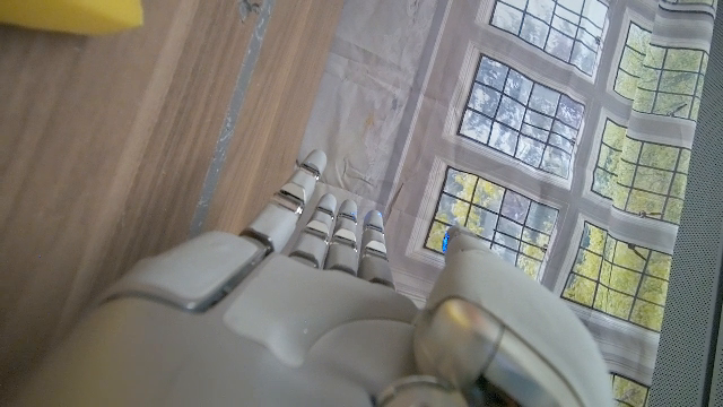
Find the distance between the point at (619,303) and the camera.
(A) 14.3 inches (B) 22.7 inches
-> B
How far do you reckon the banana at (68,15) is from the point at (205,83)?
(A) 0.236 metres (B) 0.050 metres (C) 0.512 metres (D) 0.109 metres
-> D
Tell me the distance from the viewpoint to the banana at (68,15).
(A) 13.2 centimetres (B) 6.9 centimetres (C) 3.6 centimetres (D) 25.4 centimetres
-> B
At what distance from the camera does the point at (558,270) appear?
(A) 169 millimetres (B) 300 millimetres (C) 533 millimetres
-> C
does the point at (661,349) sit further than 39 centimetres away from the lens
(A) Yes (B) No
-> A
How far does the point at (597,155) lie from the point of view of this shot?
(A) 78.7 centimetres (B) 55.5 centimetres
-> B
